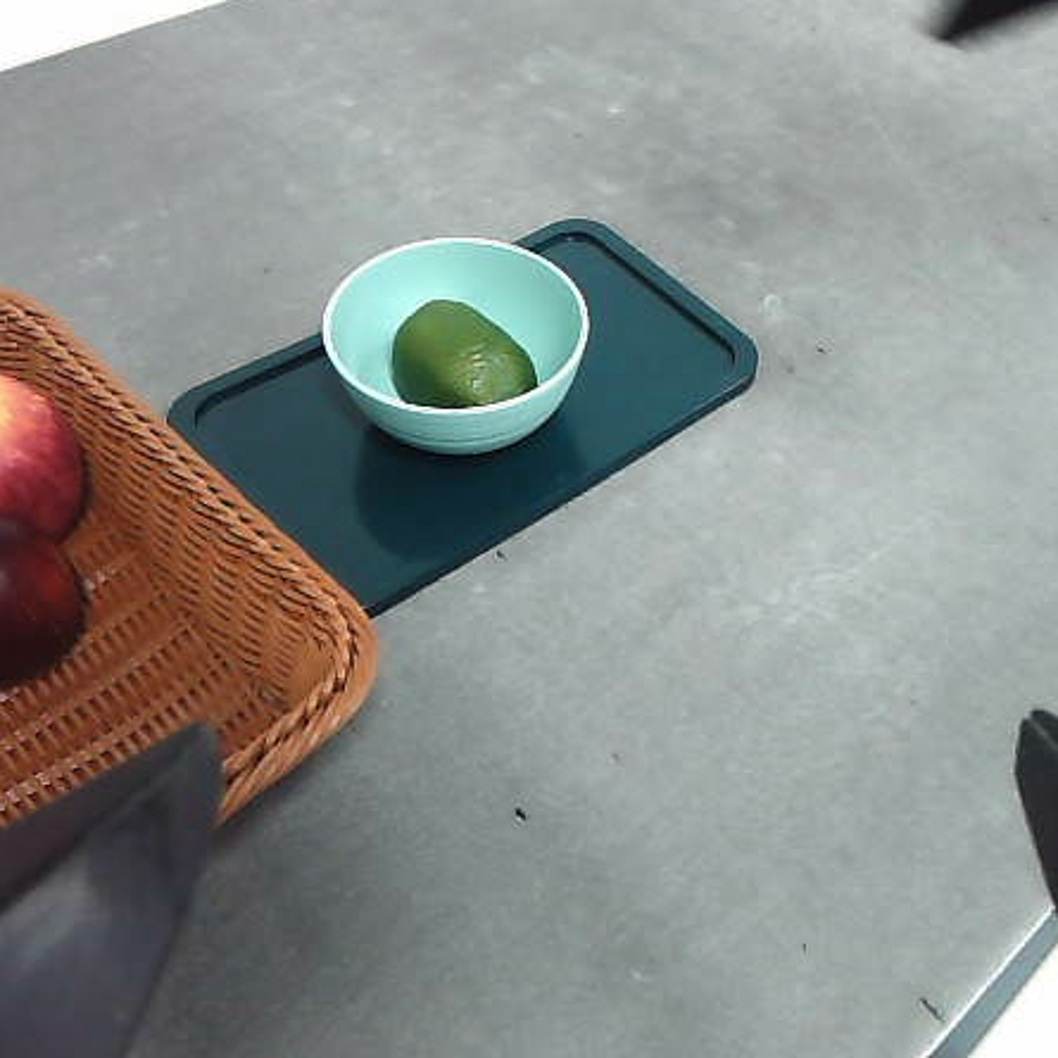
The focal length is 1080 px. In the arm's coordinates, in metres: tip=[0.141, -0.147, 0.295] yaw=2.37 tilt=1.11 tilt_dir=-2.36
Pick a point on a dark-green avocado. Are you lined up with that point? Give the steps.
Dark-green avocado: at (464, 357)
Going straight down, the gripper lands: below the picture
Error right in the picture ≈ -0.067 m
Error up in the picture ≈ 0.313 m
Picture right, in the arm's axes = (cos(yaw), sin(yaw)) = (cos(2.37), sin(2.37)) = (-0.717, 0.697)
Picture up, in the arm's axes = (-sin(yaw), cos(yaw)) = (-0.697, -0.717)
Move = error right × picture right + error up × picture up = -0.067 × (-0.717, 0.697) + 0.313 × (-0.697, -0.717) = (-0.170, -0.271) m
Goal = tip + move = (0.141, -0.147) + (-0.170, -0.271) = (-0.029, -0.418) m
Distance to move = √((-0.170)² + (-0.271)²) = 0.320 m
Lined up (within 0.02 m)? 0.320 ≥ 0.02, so no
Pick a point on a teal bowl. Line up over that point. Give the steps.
Teal bowl: at (531, 298)
Going straight down, the gripper lands: below the picture
Error right in the picture ≈ -0.040 m
Error up in the picture ≈ 0.359 m
Picture right, in the arm's axes = (cos(yaw), sin(yaw)) = (cos(2.37), sin(2.37)) = (-0.717, 0.697)
Picture up, in the arm's axes = (-sin(yaw), cos(yaw)) = (-0.697, -0.717)
Move = error right × picture right + error up × picture up = -0.040 × (-0.717, 0.697) + 0.359 × (-0.697, -0.717) = (-0.222, -0.285) m
Goal = tip + move = (0.141, -0.147) + (-0.222, -0.285) = (-0.081, -0.432) m
Distance to move = √((-0.222)² + (-0.285)²) = 0.361 m
Already lined up (within 0.02 m)? 0.361 ≥ 0.02, so no
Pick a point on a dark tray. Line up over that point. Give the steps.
Dark tray: at (657, 369)
Going straight down, the gripper lands: below the picture
Error right in the picture ≈ 0.023 m
Error up in the picture ≈ 0.360 m
Picture right, in the arm's axes = (cos(yaw), sin(yaw)) = (cos(2.37), sin(2.37)) = (-0.717, 0.697)
Picture up, in the arm's axes = (-sin(yaw), cos(yaw)) = (-0.697, -0.717)
Move = error right × picture right + error up × picture up = 0.023 × (-0.717, 0.697) + 0.360 × (-0.697, -0.717) = (-0.267, -0.242) m
Goal = tip + move = (0.141, -0.147) + (-0.267, -0.242) = (-0.126, -0.389) m
Distance to move = √((-0.267)² + (-0.242)²) = 0.360 m
Already lined up (within 0.02 m)? 0.360 ≥ 0.02, so no
